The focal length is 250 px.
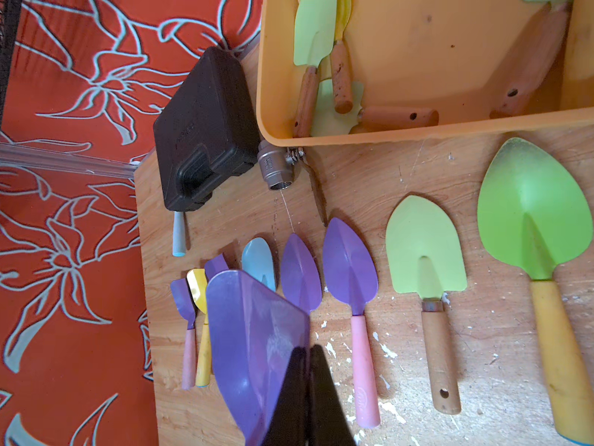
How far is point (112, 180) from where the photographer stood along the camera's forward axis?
75.9cm

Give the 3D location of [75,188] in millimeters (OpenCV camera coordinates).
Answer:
(-589, -86, 691)

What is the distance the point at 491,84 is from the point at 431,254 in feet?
0.515

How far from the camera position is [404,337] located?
0.896 ft

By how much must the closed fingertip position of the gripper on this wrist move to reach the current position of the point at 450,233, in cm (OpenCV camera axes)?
(14.6, -4.0, 14.2)

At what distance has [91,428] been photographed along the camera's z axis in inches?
23.82

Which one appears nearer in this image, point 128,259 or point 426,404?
point 426,404

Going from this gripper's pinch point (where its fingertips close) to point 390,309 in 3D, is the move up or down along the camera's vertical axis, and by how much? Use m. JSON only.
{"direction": "down", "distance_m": 0.043}

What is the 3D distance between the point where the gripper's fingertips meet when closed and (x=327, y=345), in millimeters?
265

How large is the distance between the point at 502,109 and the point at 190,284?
53.6 cm

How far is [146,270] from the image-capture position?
70.4 cm

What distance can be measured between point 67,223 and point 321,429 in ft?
2.766

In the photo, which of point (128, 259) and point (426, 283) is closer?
point (426, 283)

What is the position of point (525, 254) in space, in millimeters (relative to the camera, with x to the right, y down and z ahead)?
(196, 25, 205)

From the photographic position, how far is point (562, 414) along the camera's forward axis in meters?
0.171

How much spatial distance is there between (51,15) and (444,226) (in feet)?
1.919

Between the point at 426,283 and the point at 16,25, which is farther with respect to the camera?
the point at 16,25

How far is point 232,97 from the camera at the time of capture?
0.401 metres

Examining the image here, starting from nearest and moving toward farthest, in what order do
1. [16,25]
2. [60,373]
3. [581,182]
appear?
1. [581,182]
2. [16,25]
3. [60,373]

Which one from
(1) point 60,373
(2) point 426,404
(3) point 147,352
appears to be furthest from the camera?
(3) point 147,352

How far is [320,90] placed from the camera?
1.089 feet

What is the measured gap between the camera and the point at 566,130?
191 millimetres

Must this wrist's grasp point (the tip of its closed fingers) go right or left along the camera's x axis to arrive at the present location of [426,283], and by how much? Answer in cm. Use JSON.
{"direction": "right", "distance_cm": 12.8}

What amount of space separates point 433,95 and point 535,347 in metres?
0.234

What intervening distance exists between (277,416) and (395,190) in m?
0.257

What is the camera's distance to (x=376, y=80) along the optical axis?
0.944 feet

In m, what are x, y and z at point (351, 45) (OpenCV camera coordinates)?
(0.069, -0.209, 0.307)
